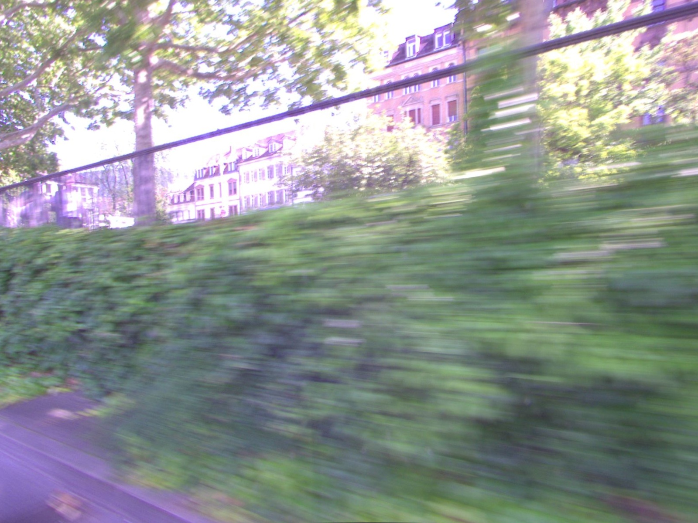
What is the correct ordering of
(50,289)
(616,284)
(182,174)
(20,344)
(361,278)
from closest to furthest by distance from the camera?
(616,284) → (361,278) → (182,174) → (50,289) → (20,344)

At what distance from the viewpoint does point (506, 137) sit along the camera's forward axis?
263 centimetres

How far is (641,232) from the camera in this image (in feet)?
6.31

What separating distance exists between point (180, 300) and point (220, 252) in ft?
1.80

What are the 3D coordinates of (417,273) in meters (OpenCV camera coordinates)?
(0.36, 0.06, 2.21)

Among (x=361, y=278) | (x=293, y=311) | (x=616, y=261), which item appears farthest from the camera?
(x=293, y=311)

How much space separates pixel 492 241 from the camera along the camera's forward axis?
2108mm

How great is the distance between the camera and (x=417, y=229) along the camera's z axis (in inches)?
104

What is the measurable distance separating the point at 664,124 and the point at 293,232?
226cm

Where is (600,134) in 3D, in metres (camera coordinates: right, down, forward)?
(1.48, -0.72, 2.47)

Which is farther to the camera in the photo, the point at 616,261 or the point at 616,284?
the point at 616,261

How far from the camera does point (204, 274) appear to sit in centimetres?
335

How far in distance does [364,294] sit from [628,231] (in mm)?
1352

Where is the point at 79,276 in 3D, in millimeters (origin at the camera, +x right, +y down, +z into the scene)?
(-2821, 158, 4617)

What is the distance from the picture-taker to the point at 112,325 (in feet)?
13.6

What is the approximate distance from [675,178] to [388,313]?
160 centimetres

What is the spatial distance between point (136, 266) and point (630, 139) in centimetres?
409

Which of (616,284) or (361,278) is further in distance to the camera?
(361,278)

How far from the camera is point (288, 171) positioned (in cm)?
374

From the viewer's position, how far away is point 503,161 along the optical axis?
2.61 metres

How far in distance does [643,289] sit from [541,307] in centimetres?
43

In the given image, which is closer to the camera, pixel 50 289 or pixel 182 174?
pixel 182 174

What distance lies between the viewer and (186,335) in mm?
3611
